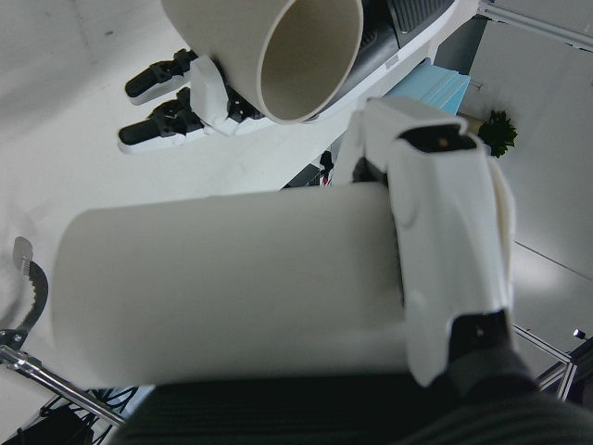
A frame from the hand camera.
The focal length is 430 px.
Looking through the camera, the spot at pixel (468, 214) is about 8.5 cm away.
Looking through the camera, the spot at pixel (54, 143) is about 37.7 cm away.
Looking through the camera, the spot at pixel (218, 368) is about 10.3 cm away.
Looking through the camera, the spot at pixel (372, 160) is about 11.3 cm away.
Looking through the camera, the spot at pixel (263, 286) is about 10.1 cm away.
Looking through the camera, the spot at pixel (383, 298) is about 10.2 cm away.
